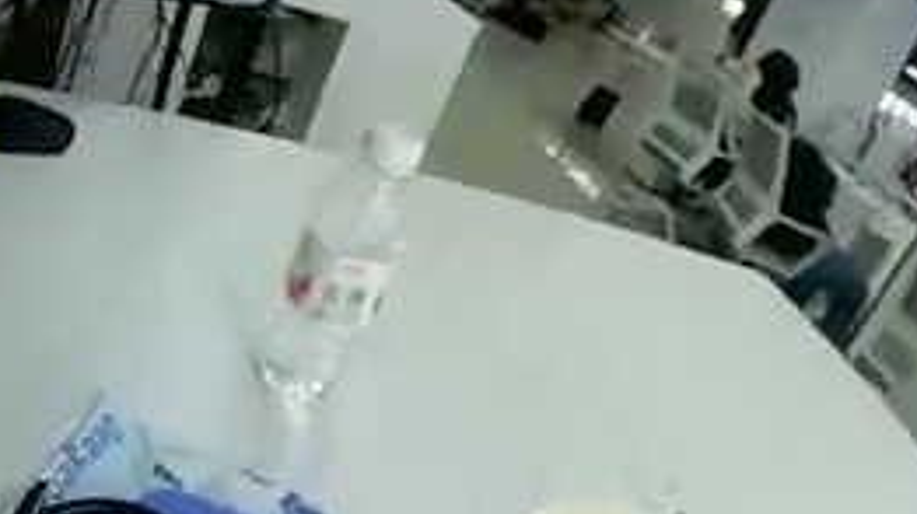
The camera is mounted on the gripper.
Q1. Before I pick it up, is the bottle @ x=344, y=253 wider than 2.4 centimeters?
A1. yep

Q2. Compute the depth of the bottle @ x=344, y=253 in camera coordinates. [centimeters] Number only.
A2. 40.5

